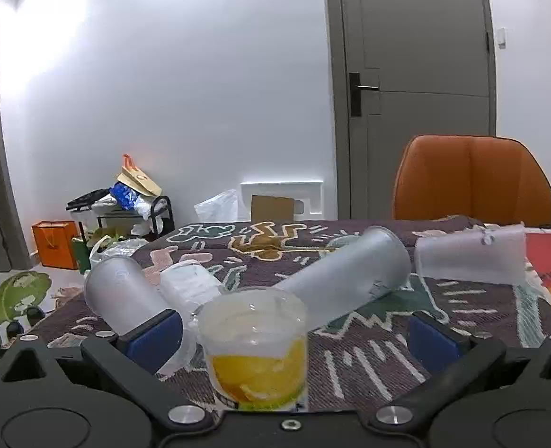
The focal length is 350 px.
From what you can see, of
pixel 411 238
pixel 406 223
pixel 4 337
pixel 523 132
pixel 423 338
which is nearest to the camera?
pixel 423 338

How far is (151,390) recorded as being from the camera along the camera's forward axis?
63mm

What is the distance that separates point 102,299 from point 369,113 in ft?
5.297

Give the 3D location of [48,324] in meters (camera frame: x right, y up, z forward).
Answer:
(-0.306, -0.132, 0.388)

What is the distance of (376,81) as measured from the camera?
1621mm

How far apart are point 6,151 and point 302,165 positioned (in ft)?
7.167

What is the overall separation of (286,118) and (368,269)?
152.7 cm

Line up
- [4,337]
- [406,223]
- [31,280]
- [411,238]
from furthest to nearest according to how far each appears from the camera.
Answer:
[31,280]
[4,337]
[406,223]
[411,238]

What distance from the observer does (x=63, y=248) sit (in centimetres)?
221.1

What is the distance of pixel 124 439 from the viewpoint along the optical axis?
46mm

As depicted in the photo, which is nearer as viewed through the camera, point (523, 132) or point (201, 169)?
point (523, 132)

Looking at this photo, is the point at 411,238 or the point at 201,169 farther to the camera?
the point at 201,169

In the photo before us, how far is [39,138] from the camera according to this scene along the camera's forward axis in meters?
2.121

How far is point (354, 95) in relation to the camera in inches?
65.64

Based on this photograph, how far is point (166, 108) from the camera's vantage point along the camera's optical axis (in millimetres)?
1885

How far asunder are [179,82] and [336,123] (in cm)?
90.0

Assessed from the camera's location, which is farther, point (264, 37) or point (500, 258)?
point (264, 37)

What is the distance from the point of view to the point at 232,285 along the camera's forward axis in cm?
46.6

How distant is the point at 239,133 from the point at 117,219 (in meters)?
0.909

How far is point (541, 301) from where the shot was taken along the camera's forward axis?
30.8 centimetres

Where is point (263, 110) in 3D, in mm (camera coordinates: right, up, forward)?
(-64, 595, 1785)

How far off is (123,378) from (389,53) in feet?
6.031

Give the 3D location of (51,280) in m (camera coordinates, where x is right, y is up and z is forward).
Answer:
(-1.585, -0.391, 2.115)
